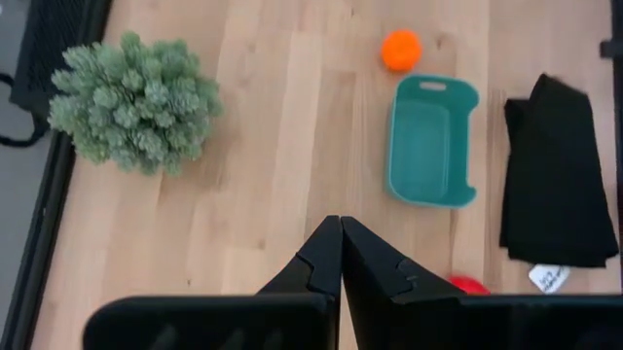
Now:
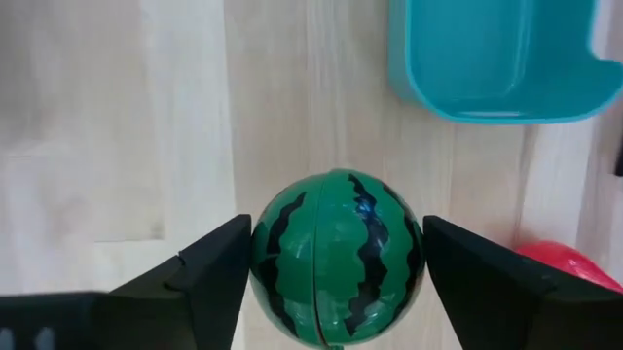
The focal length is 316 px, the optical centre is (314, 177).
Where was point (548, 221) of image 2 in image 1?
[467, 267]
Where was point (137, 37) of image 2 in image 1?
[273, 154]
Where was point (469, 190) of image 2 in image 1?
[423, 244]
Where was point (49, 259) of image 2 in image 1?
[203, 253]
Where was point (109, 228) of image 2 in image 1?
[238, 241]
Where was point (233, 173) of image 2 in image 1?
[305, 220]
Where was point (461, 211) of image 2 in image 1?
[419, 255]
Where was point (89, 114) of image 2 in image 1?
[243, 183]
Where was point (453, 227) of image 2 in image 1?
on the gripper
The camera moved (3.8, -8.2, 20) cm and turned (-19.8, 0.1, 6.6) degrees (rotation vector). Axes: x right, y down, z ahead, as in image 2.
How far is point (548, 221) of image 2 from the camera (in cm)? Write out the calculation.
Match in image 1: (467, 267)
Lens distortion: small
Corrected for the turn = (467, 267) rotated by (19.8, -0.1, -6.6) degrees = (465, 138)
Shift in x = 465 − 548 = -83 px
Pixels from centre = 465 − 314 = 151 px
Depth = (focal length × move right − pixels from centre × move ahead) / shift = (316 × 3.8 − 151 × 20) / (-83) = (1200.8 − 3020) / (-83) = -1819.2 / (-83) = 21.9 cm
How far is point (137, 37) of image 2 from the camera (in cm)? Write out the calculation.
Match in image 1: (273, 154)
Lens distortion: small
Corrected for the turn = (273, 154) rotated by (19.8, -0.1, -6.6) degrees = (259, 42)
Shift in x = 259 − 137 = 122 px
Pixels from centre = 259 − 314 = -55 px
Depth = (focal length × move right − pixels from centre × move ahead) / shift = (316 × 3.8 − (-55) × 20) / 122 = (1200.8 − (-1100)) / 122 = 2300.8 / 122 = 18.9 cm
